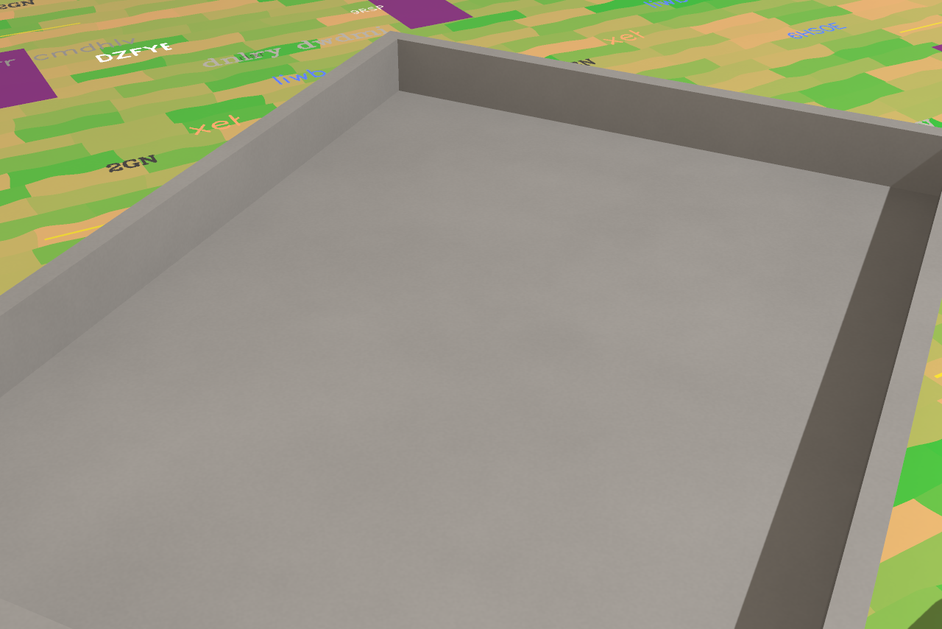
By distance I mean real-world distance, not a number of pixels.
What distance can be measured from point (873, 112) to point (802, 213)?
8.6 centimetres

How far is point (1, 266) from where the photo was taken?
0.302 metres

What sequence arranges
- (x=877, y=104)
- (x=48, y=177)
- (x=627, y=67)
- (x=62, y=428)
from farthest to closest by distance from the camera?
(x=627, y=67) > (x=877, y=104) > (x=48, y=177) > (x=62, y=428)

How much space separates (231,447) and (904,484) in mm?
137

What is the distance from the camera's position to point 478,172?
341mm

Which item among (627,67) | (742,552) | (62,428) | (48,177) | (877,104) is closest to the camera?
(742,552)

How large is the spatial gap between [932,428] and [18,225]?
0.239 meters

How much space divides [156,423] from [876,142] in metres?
0.213

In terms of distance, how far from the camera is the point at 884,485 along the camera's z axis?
20.4cm

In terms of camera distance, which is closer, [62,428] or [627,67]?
[62,428]

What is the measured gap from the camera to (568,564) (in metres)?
0.212

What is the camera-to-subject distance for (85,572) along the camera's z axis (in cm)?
20.9

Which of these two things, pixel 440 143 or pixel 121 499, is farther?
pixel 440 143

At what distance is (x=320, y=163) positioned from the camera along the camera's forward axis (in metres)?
0.345

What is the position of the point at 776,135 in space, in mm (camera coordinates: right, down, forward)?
(90, -52, 342)

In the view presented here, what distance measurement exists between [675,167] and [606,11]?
0.143 meters

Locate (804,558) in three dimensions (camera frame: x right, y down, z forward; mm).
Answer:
(61, 45, 213)

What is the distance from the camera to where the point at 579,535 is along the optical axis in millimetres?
218

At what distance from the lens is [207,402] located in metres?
0.250

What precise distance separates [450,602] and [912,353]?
107 millimetres

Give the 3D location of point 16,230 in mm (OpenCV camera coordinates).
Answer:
(-123, -23, 317)

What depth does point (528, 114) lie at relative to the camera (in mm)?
374

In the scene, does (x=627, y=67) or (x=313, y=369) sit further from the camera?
(x=627, y=67)
